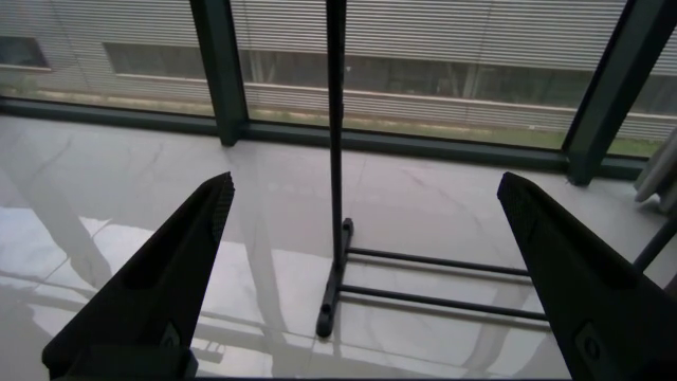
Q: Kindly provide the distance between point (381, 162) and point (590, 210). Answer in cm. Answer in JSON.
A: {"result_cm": 75.9}
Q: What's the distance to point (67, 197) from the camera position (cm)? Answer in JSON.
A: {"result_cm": 118.7}
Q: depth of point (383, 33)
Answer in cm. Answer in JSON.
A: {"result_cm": 127.4}
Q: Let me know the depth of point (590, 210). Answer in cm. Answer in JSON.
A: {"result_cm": 118.9}
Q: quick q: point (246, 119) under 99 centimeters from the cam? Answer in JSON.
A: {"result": false}
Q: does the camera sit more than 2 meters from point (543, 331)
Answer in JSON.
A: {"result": false}
